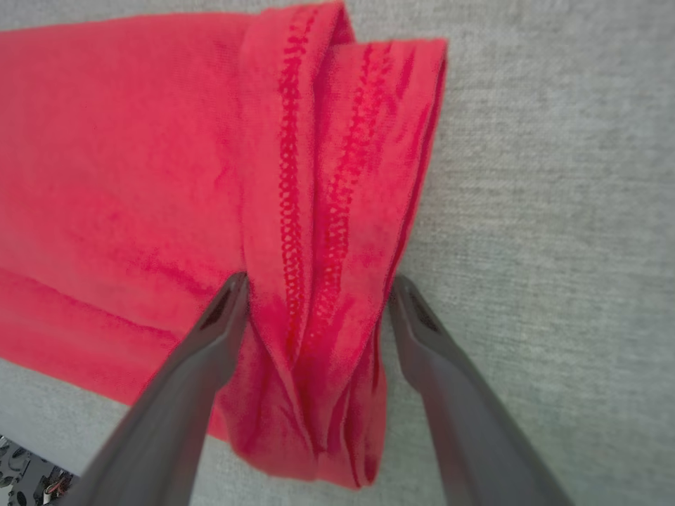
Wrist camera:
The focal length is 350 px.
<question>distance from camera to the spot at pixel x=130, y=336 in centimeters?</question>
<answer>approximately 12.3 cm</answer>
<question>What's the distance to the spot at pixel x=330, y=237 from the camera position in centimeters?</question>
<answer>approximately 9.4 cm</answer>
<question>Distance from the spot at pixel x=55, y=91 to the hem at x=340, y=140 in centimeters?</question>
<answer>approximately 10.8 cm</answer>
<question>What's the as-the-crow-flies distance from the spot at pixel x=408, y=129 to the spot at pixel x=573, y=414 in centimeters?</question>
<answer>approximately 7.9 cm</answer>
<question>Where along the depth axis is the spot at pixel x=394, y=220, counting from the camera in centimeters?</question>
<answer>approximately 8.9 cm</answer>
<question>Between the spot at pixel x=130, y=336 and the spot at pixel x=330, y=237, what's the distance in centimeters?</question>
<answer>approximately 8.9 cm</answer>
<question>Of the spot at pixel x=55, y=91 and the hem at x=340, y=140, which lies nearer to the camera?</question>
<answer>the hem at x=340, y=140</answer>
<question>I'm checking: the spot at pixel x=408, y=129 further than 10 cm from the camera?</question>
<answer>no</answer>
